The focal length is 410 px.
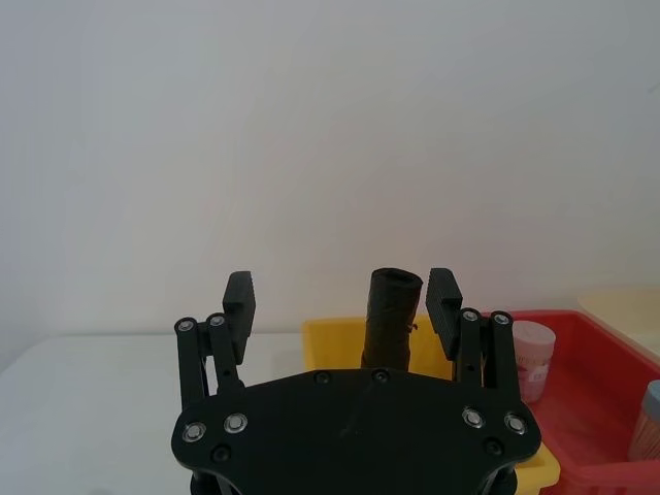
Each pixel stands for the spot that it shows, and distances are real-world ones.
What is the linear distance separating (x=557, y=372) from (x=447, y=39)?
46.4 centimetres

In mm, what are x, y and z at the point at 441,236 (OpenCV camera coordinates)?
(159, -17, 575)

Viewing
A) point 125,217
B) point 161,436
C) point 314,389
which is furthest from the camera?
point 125,217

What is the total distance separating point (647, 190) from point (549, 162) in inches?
7.06

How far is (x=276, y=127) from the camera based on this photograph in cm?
51.4

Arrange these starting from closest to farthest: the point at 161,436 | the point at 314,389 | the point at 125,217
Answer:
the point at 314,389 < the point at 161,436 < the point at 125,217

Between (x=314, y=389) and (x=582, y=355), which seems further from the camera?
(x=582, y=355)

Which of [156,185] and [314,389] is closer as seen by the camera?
[314,389]

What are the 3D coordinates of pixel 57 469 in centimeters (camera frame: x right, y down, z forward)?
(-26.2, 21.3, 38.6)

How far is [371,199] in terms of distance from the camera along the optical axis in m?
0.544

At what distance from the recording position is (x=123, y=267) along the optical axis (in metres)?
0.569

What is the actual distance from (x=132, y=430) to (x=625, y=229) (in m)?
0.738

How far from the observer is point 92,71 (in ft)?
1.593

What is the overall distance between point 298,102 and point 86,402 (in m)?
0.447

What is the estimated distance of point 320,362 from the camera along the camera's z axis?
20.85 inches

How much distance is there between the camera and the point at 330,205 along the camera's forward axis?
21.36 inches

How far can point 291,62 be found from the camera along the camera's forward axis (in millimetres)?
495

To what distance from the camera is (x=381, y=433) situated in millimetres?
105

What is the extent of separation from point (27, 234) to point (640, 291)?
93.8cm

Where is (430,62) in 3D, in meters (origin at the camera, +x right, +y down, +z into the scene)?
(0.127, -0.234, 0.506)

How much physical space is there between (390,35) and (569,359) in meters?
0.507

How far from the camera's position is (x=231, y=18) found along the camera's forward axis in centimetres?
47.7

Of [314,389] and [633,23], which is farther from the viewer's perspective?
[633,23]
